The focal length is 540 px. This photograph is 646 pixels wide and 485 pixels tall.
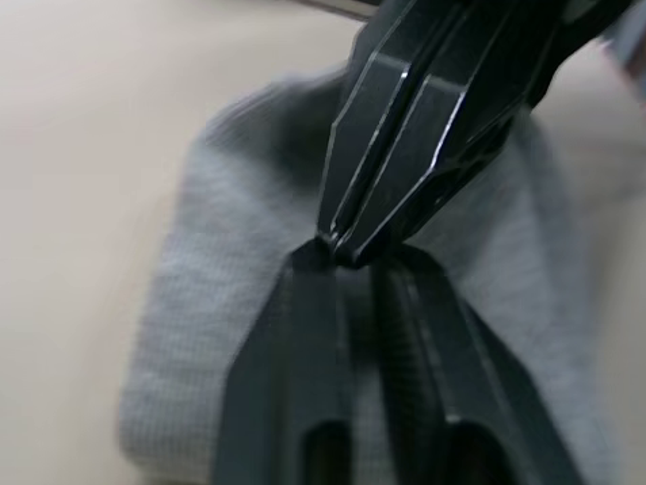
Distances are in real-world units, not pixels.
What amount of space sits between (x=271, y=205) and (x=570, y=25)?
7.8 cm

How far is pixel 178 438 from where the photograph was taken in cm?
8.8

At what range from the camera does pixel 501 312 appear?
0.105m

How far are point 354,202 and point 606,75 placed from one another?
0.218 m

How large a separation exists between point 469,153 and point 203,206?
53 mm

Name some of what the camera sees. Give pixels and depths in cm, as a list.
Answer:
- socks (199,294): 9.6 cm

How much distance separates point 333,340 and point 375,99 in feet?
0.149

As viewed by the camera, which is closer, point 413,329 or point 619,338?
point 413,329

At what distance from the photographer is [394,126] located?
9.0cm

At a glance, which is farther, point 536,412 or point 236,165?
point 236,165

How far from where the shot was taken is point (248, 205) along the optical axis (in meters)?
0.112

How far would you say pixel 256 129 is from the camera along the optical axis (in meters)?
0.123

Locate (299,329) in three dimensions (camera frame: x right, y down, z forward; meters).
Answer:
(-0.003, 0.011, 0.068)

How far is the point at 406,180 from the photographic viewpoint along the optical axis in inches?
3.39

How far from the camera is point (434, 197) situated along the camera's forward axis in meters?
0.092

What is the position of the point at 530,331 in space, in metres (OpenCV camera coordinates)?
(0.040, 0.017, 0.107)

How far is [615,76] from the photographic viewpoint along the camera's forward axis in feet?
0.817

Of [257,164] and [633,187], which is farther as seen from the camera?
[633,187]
